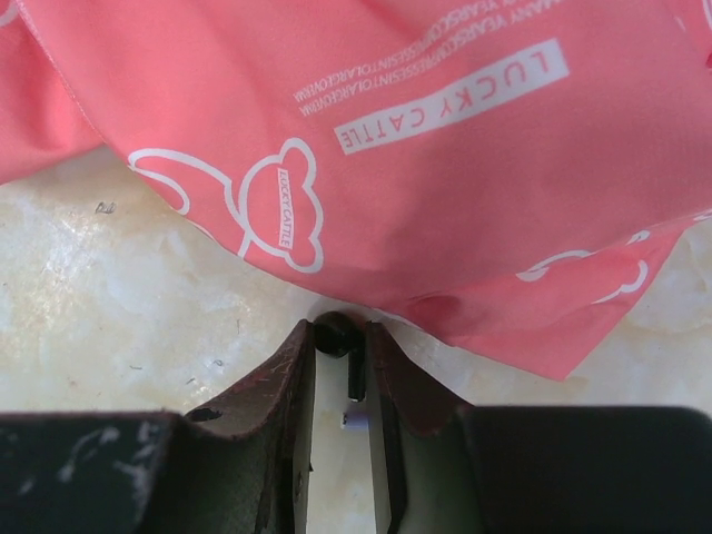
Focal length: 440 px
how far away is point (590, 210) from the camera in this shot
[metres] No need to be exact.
0.07m from the camera.
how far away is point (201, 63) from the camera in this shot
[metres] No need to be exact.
0.10m from the camera.
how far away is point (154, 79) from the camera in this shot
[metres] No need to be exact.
0.10m from the camera.
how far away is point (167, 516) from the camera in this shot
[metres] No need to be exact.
0.03m from the camera.
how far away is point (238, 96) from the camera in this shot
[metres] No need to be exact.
0.10m from the camera.
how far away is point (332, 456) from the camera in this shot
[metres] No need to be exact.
0.16m from the camera.
